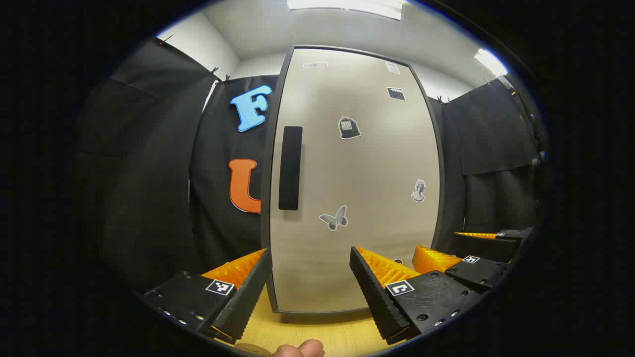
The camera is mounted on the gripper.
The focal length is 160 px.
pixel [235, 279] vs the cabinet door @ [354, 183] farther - The cabinet door @ [354, 183].
